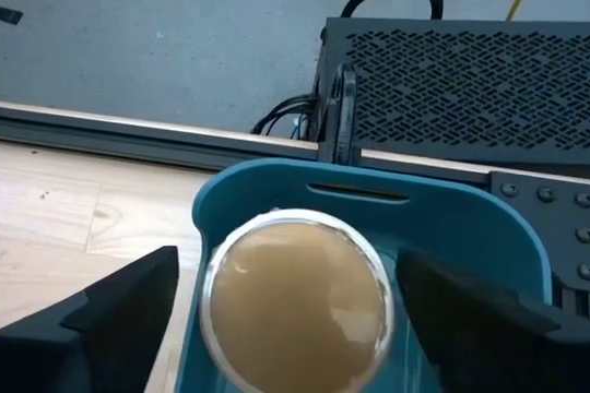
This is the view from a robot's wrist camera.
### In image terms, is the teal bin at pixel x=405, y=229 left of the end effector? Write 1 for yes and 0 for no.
0

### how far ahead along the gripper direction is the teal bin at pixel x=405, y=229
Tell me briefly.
Still 7.4 cm.

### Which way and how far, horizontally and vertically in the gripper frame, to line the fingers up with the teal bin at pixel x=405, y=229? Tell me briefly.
It's 6.9 cm to the right and 2.6 cm down.

